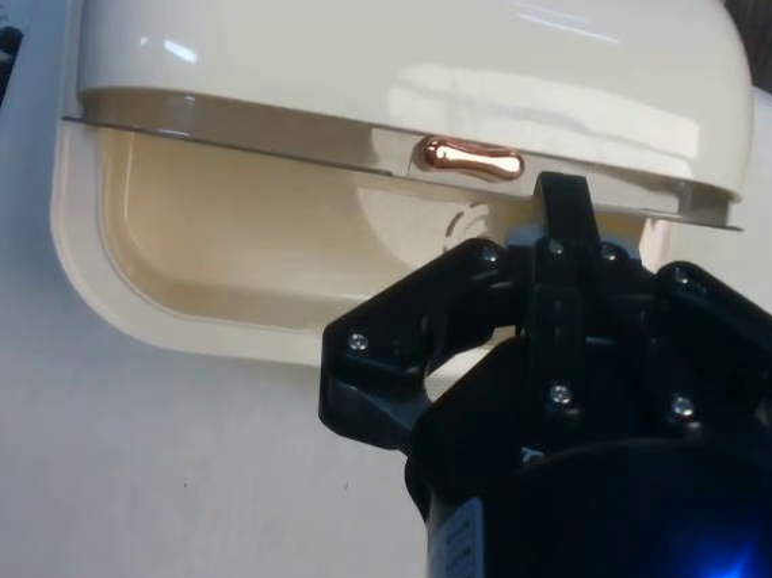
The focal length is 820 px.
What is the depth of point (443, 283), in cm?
17.3
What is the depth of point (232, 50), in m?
0.310
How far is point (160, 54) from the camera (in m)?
0.308
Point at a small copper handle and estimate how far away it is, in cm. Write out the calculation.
Location: (438, 154)
Opposite edges: (417, 150), (524, 168)
Apparent size = sqrt((524 - 417)^2 + (168 - 150)^2) = 109 px
Physical size ≈ 4.5 cm
Depth = focal length * physical size / apparent size = 820 * 4.5 / 109 = 33.9 cm
